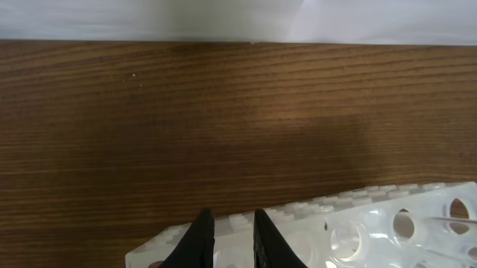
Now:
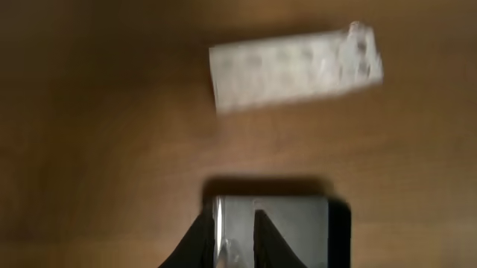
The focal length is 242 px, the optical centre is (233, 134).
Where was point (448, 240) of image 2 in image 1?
out of view
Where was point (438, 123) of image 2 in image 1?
out of view
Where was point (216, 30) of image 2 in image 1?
[188, 153]
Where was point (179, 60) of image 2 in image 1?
[125, 205]
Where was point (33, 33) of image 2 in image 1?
out of view
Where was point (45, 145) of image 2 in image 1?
out of view
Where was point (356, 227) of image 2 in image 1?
out of view
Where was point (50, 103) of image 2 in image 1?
out of view
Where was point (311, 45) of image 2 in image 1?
[358, 223]
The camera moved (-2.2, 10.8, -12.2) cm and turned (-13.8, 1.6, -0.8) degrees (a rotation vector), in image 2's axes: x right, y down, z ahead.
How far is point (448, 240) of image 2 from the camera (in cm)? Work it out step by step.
Match in image 1: out of view, so can't triangulate
Depth by eye ≈ 35.8 cm
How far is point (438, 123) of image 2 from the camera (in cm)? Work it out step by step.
Match in image 1: out of view, so can't triangulate
Depth by eye ≈ 35.9 cm
